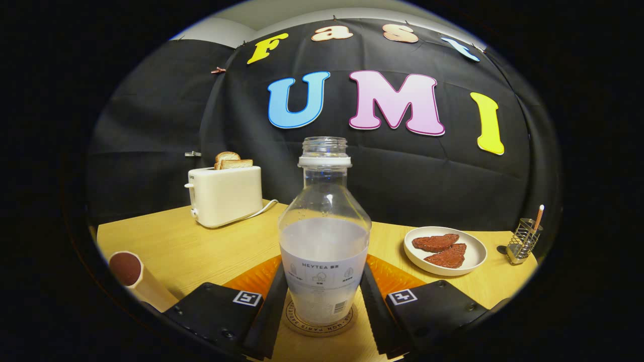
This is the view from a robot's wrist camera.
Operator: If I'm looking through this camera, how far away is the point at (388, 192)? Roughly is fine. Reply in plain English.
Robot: The point at (388, 192) lies at roughly 0.51 m from the camera.
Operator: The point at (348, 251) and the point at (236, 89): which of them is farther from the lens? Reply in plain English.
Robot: Of the point at (348, 251) and the point at (236, 89), the more remote from the camera is the point at (236, 89).
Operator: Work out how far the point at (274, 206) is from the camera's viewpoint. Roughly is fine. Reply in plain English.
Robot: Seen from the camera, the point at (274, 206) lies at a depth of 0.54 m.
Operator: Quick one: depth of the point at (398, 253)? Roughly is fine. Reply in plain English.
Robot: The point at (398, 253) is at a depth of 0.25 m.
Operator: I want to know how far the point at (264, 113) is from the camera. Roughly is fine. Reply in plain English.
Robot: As far as I can tell, the point at (264, 113) is 0.64 m from the camera.
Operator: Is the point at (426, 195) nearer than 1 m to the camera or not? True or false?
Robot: True
